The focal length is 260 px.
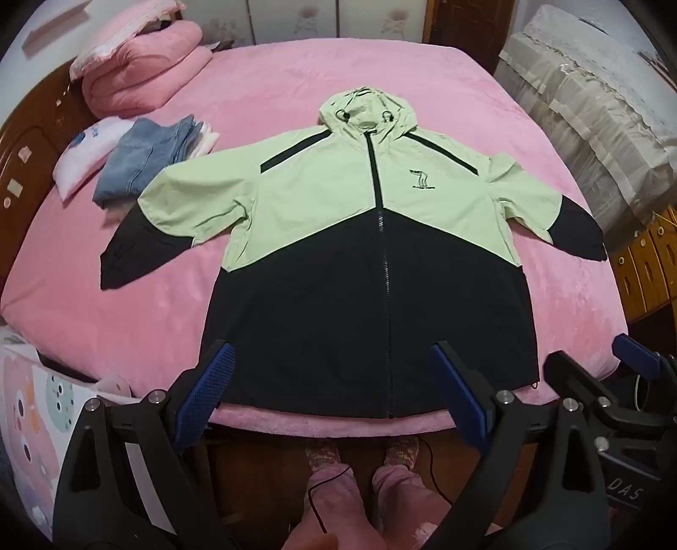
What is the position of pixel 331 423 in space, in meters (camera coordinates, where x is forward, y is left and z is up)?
(0.298, 0.006, -0.194)

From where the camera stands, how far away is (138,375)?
319mm

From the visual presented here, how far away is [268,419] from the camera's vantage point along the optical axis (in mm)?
301

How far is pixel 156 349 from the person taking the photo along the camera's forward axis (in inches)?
13.43

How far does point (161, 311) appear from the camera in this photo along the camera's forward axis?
0.370 meters

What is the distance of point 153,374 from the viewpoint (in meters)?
0.322

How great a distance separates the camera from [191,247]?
419 millimetres

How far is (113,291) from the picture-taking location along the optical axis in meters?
0.383

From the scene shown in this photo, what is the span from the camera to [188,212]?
437mm

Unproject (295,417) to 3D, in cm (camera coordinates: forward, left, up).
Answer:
(30.0, 5.3, -18.7)

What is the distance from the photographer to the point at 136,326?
1.170 ft
